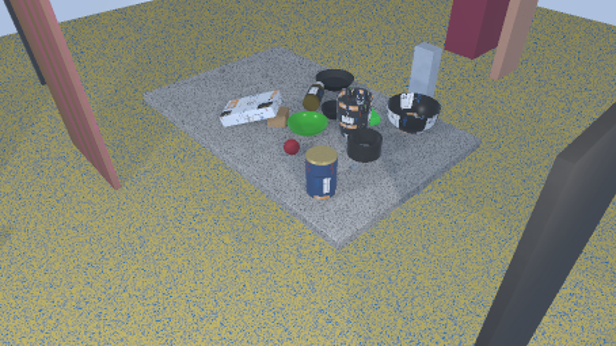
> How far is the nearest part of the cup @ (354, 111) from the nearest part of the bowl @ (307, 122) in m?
0.027
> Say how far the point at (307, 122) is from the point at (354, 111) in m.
0.180
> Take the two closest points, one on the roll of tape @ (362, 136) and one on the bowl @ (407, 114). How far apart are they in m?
0.070
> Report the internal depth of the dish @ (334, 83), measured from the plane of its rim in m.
0.020
